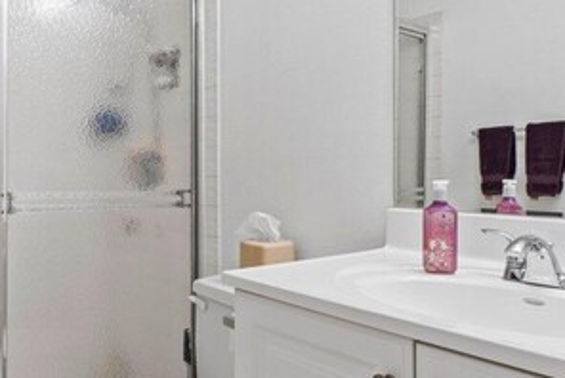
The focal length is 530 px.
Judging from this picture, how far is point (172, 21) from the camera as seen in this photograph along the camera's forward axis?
1.93 m

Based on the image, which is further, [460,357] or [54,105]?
[54,105]

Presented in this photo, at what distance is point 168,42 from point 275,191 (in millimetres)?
715

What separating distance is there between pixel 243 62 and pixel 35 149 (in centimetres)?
75

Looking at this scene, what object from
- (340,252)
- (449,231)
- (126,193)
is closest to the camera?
(449,231)

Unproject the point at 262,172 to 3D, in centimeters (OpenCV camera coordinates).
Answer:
(-8, -5, 176)

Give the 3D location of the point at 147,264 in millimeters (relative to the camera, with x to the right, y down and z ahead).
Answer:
(-496, 273, 1875)

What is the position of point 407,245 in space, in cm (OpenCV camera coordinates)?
(29, 14, 136)

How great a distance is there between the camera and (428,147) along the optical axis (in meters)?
1.38

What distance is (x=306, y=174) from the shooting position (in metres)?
1.61

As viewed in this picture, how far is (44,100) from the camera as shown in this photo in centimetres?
158

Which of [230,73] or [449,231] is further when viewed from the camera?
[230,73]

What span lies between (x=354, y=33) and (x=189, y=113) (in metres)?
0.76

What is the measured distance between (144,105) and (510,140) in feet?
3.85

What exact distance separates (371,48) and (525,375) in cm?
97

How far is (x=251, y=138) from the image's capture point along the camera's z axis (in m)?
1.79

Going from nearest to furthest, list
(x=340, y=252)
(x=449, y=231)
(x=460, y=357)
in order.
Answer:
1. (x=460, y=357)
2. (x=449, y=231)
3. (x=340, y=252)

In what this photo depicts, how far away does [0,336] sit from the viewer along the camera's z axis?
1497 millimetres

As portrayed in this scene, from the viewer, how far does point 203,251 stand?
2003mm

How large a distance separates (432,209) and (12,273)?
1.20 meters

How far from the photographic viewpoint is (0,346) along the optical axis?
150 cm

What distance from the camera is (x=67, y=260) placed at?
165 cm

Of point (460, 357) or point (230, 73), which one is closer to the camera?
point (460, 357)
